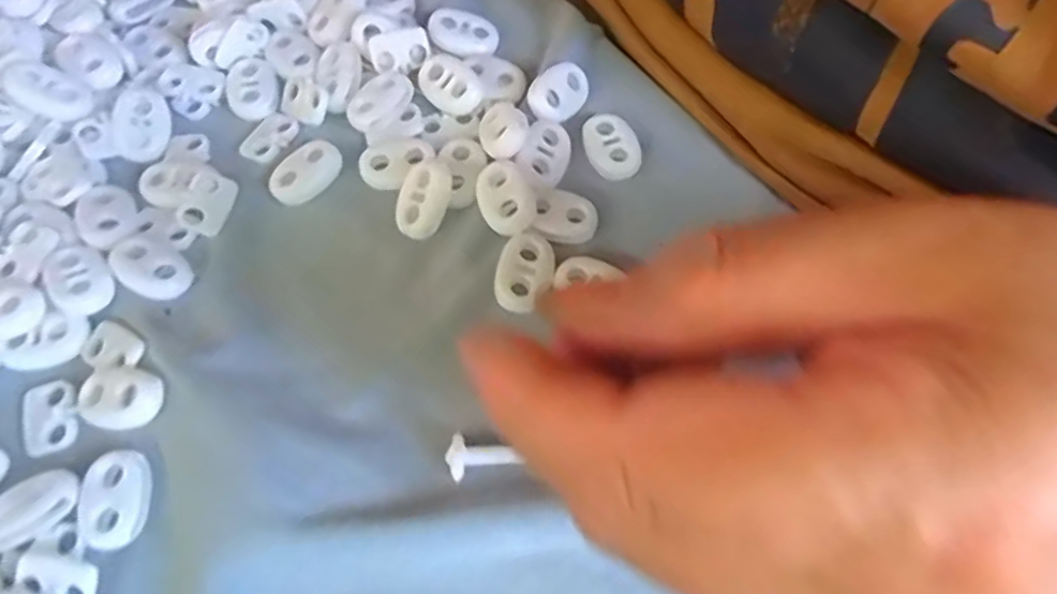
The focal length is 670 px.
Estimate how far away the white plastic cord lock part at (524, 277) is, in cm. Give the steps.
Edges: (525, 230), (525, 314)
Real size ~ 2.2 cm
Size in pixels = 314 - 230 = 84 px
Distance from the camera = focal length * real size / size in pixels = 670 * 2.2 / 84 = 17.5 cm
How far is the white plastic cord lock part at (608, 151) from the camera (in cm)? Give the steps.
Edges: (611, 114), (611, 180)
Real size ~ 2.0 cm
Size in pixels = 180 - 114 = 66 px
Distance from the camera = focal length * real size / size in pixels = 670 * 2.0 / 66 = 20.3 cm
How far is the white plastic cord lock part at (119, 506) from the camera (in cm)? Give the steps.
Edges: (115, 450), (114, 550)
Real size ~ 2.3 cm
Size in pixels = sqrt((115 - 114)**2 + (550 - 450)**2) = 100 px
Distance from the camera = focal length * real size / size in pixels = 670 * 2.3 / 100 = 15.4 cm
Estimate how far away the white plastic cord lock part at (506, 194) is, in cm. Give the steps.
Edges: (506, 160), (506, 236)
Real size ~ 2.1 cm
Size in pixels = 236 - 160 = 76 px
Distance from the camera = focal length * real size / size in pixels = 670 * 2.1 / 76 = 18.5 cm
